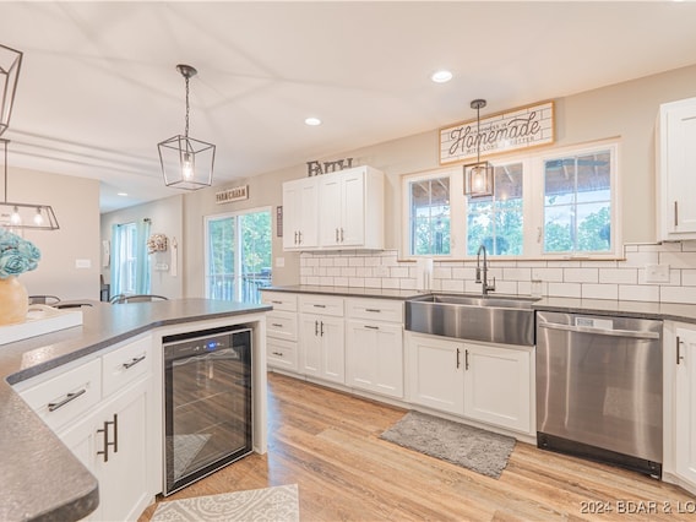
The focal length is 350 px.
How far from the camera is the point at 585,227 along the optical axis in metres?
2.64

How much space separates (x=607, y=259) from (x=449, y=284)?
1.26 metres

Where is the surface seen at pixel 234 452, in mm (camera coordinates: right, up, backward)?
(-694, -1182, -2191)

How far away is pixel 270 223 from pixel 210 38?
3.07 m

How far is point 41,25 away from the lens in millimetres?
1954

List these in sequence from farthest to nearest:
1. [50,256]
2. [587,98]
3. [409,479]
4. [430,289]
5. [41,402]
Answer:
[50,256], [430,289], [587,98], [409,479], [41,402]

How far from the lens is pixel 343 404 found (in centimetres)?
305

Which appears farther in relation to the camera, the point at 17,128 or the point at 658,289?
the point at 17,128

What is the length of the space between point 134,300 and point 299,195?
8.20 ft

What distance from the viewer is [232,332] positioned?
2.11 metres

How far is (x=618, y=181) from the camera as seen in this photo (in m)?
2.50

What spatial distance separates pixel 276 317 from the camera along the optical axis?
3.81 metres

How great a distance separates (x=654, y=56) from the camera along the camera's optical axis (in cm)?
214

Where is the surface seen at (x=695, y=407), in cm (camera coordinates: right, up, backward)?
(176, -74, -170)

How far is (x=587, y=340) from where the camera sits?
6.78ft

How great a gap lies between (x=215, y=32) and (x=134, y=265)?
7.05 meters

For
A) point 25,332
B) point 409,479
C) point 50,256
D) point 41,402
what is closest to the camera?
point 41,402

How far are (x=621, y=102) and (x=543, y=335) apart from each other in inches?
70.8

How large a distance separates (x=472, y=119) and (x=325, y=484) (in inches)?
119

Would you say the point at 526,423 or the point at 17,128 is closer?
the point at 526,423

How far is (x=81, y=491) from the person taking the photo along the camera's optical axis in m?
0.47

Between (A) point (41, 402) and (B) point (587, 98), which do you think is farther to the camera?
(B) point (587, 98)

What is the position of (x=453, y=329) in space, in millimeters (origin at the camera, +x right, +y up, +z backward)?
(786, -502, -2552)
